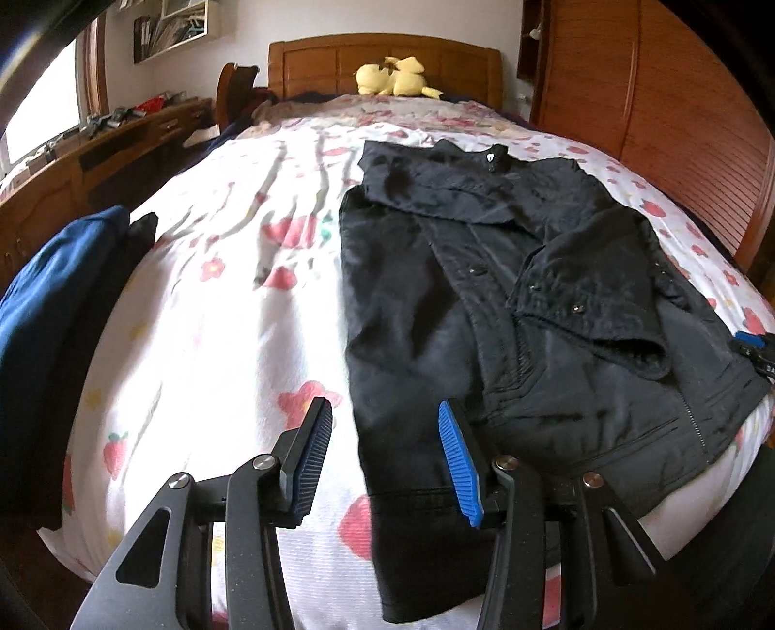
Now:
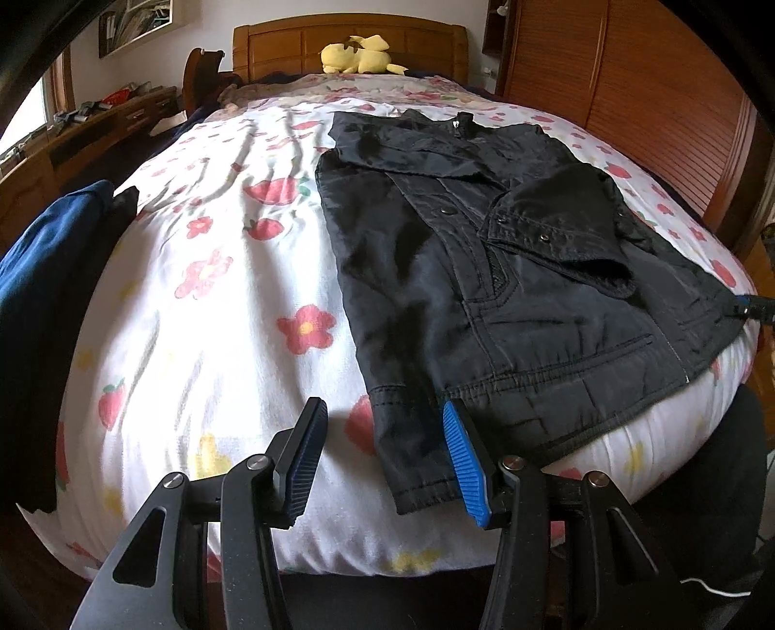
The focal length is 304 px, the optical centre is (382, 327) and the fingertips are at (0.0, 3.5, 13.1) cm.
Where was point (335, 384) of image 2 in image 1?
[334, 479]
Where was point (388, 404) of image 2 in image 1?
[386, 514]
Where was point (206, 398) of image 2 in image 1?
[204, 471]
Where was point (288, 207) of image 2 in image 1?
[306, 253]
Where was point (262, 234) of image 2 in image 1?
[276, 284]
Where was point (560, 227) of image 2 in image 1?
[595, 293]
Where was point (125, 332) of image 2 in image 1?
[131, 379]
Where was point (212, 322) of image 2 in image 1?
[215, 387]
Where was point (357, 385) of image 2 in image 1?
[356, 484]
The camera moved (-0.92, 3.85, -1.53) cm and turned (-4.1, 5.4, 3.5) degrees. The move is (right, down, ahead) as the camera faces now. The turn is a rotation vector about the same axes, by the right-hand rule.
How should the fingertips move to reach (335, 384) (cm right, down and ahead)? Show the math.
Same point in image 1: (334, 479)
Lens distortion: too large to triangulate
Estimated depth: about 15.9 cm
Right of the camera = (x - centre x) * depth / focal length = (335 - 382) * 15.9 / 304 = -2.5 cm
Down from the camera = (y - centre y) * depth / focal length = (384 - 327) * 15.9 / 304 = 3.0 cm
From the fingertips = (right, down, depth) - fingertips = (-2.5, 3.0, 15.9) - (0.0, 3.5, 13.1) = (-2.5, -0.5, 2.8) cm
Is that point where the fingertips would close? no
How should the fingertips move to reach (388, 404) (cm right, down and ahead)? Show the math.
Same point in image 1: (386, 514)
Lens distortion: too large to triangulate
Estimated depth: about 13.8 cm
Right of the camera = (x - centre x) * depth / focal length = (388 - 382) * 13.8 / 304 = 0.3 cm
Down from the camera = (y - centre y) * depth / focal length = (404 - 327) * 13.8 / 304 = 3.5 cm
From the fingertips = (right, down, depth) - fingertips = (0.3, 3.5, 13.8) - (0.0, 3.5, 13.1) = (0.3, 0.0, 0.7) cm
Is that point where the fingertips would close? maybe
